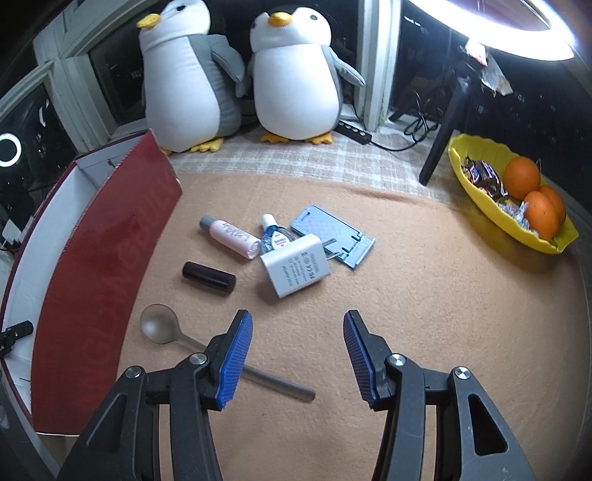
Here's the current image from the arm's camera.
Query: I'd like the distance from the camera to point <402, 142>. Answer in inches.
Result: approx. 11.8 inches
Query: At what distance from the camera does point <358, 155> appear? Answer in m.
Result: approx. 0.289 meters
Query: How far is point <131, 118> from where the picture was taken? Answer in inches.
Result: approx. 16.3 inches
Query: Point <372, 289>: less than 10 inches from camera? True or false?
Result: true
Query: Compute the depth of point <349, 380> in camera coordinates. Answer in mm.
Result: approx. 155 millimeters
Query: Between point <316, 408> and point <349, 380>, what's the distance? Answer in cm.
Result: approx. 3.4 centimeters
